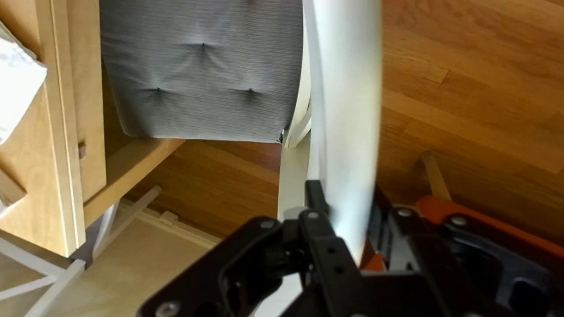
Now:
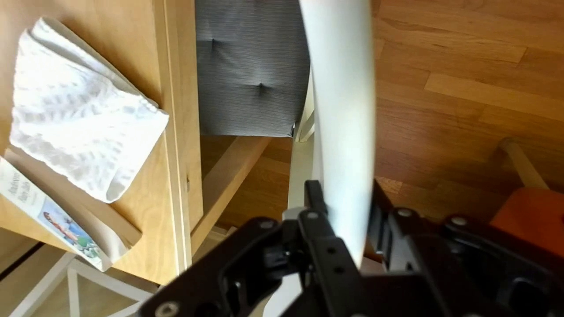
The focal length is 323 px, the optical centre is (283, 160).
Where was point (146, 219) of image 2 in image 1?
[31, 178]
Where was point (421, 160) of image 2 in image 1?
hidden
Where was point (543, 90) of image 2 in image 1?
[459, 111]
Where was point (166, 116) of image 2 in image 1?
[44, 69]
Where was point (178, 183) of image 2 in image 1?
[65, 144]
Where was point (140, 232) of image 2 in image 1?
[24, 191]
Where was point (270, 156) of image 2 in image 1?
[210, 143]
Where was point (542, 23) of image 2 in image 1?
[462, 49]
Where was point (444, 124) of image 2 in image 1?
hidden
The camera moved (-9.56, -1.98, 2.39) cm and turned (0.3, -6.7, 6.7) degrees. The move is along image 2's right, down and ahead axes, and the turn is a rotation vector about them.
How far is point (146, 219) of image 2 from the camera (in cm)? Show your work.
In image 1: (31, 178)
Lens distortion: small
Corrected for the turn = (31, 178) rotated by (-0.3, 6.7, -6.7) degrees = (90, 203)
Disparity in x = 90 - 146 = -56 px
Pixels from centre = 90 - 283 = -193 px
Depth = (focal length * move right - pixels from centre * move ahead) / disparity = (323 * (-9.56) - (-193) * 2.39) / (-56) = (-3087.88 - (-461.27)) / (-56) = -2626.61 / (-56) = 46.9 cm
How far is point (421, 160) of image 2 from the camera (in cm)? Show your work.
In image 1: hidden, so can't triangulate
Depth ~ 115.7 cm
